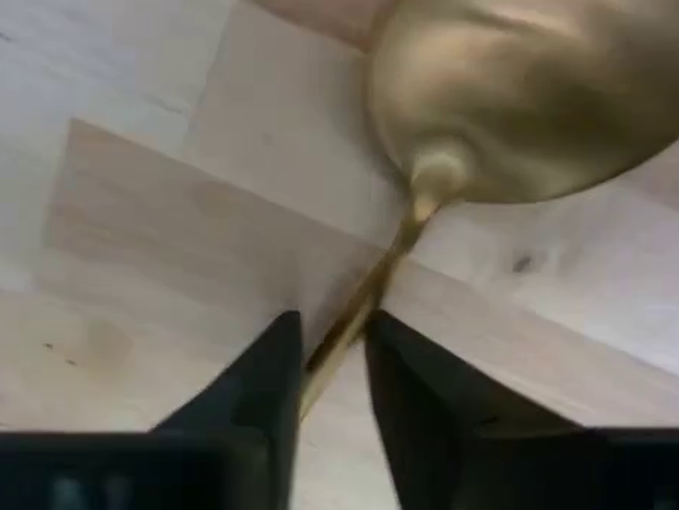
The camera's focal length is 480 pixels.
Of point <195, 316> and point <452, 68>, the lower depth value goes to point <452, 68>.
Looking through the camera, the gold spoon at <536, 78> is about 7.7 centimetres away.
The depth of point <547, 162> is 8.2 centimetres.
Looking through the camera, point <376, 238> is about 9.4 centimetres away.
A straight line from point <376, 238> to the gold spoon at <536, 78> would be 3.8 centimetres long.
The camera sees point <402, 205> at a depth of 8.9 centimetres.
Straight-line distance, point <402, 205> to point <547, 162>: 2.5 centimetres.
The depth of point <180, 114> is 8.0 centimetres.
